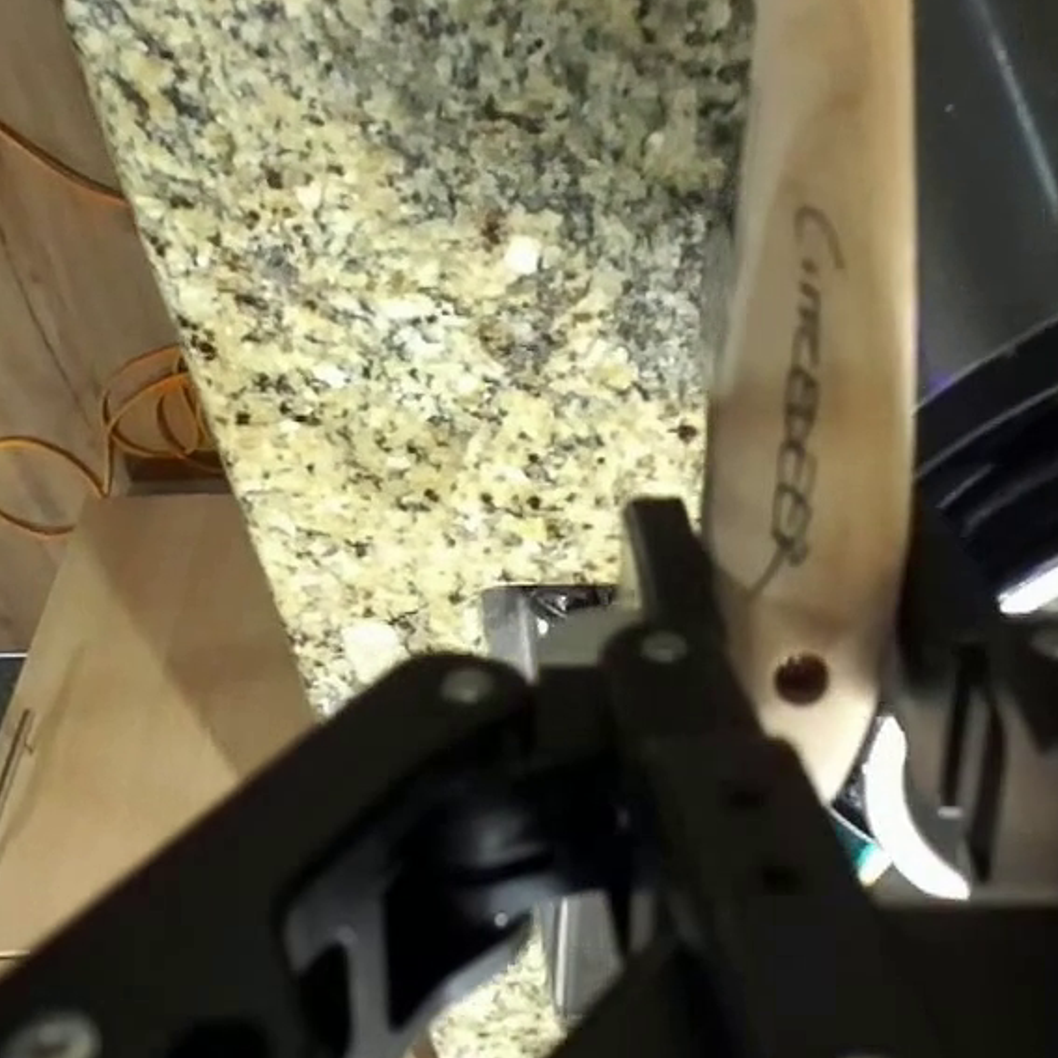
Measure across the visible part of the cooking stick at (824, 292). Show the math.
Physical size ≈ 1.9 cm
Edges: (734, 289), (913, 296)
Size in pixels = sqrt((913 - 734)^2 + (296 - 289)^2) = 179 px
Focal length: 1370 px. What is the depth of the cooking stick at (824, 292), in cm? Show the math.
Depth = focal length * physical size / size in pixels = 1370 * 1.9 / 179 = 14.5 cm
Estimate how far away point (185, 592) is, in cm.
165.9
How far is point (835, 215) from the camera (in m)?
0.148
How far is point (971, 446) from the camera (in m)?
0.263
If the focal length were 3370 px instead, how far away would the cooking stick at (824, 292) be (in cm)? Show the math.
Depth = focal length * physical size / size in pixels = 3370 * 1.9 / 179 = 35.8 cm
